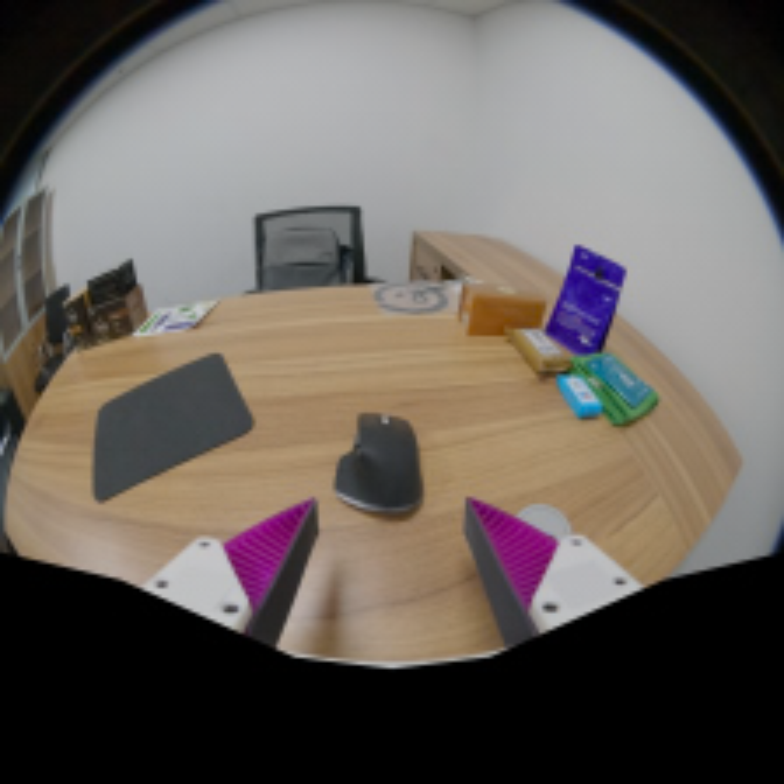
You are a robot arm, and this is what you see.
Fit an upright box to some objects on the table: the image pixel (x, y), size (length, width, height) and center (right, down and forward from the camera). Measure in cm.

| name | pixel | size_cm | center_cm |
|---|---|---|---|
| black computer mouse | [383, 467] | [9.5, 7.3, 4.7] | [-1.4, 6.6, 27.8] |

